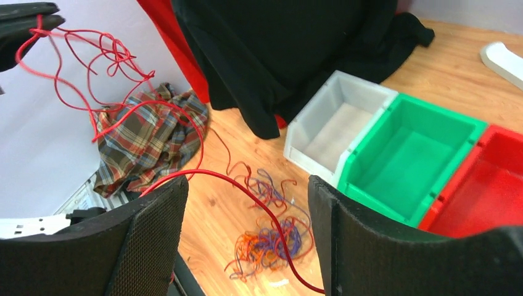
> To push the red garment at (x=158, y=15) off the nearer of the photo's left and right edges, which side of it do I poke, left or right?
[1] left
[2] right
[2] right
> Would the red garment at (x=158, y=15) appear on the right or left if this photo were shown mirrored?
[1] right
[2] left
[1] right
